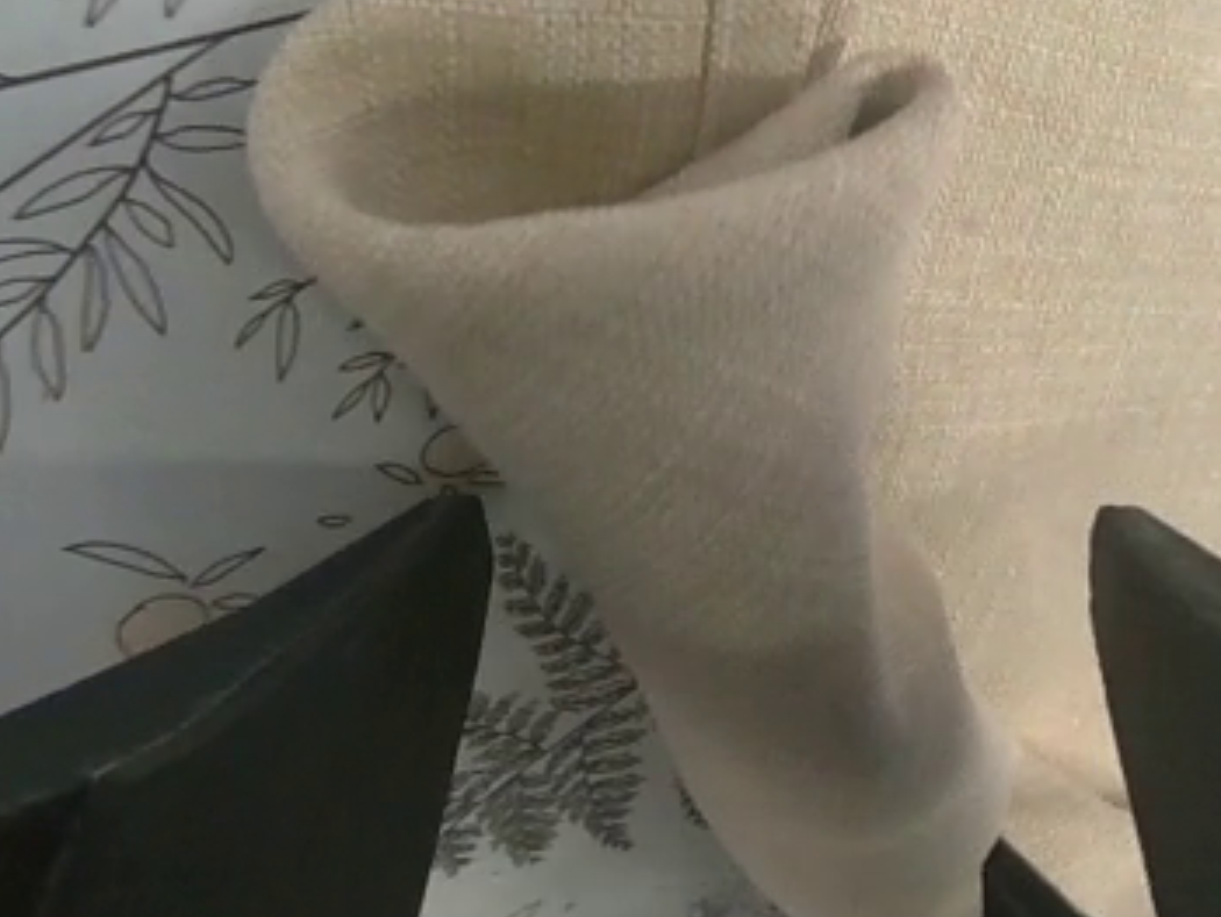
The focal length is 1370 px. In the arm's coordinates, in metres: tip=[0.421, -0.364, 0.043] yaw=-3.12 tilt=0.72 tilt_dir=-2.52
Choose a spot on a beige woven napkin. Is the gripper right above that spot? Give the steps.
Beige woven napkin: at (730, 120)
Going straight down, the gripper lands at: (780, 533)
Error right in the image ≈ 0.001 m
Error up in the image ≈ 0.043 m
Image right, in the arm's axes = (cos(yaw), sin(yaw)) = (cos(-3.12), sin(-3.12)) = (-1.000, -0.022)
Image up, in the arm's axes = (-sin(yaw), cos(yaw)) = (0.022, -1.000)
Move = error right · image right + error up · image up = 0.001 · (-1.000, -0.022) + 0.043 · (0.022, -1.000) = (0.000, -0.043) m
Target = tip + move = (0.421, -0.364) + (0.000, -0.043) = (0.421, -0.407) m
Length of the move = √(0.000² + (-0.043)²) = 0.043 m
Lined up (within 0.02 m)? 0.043 ≥ 0.02, so no
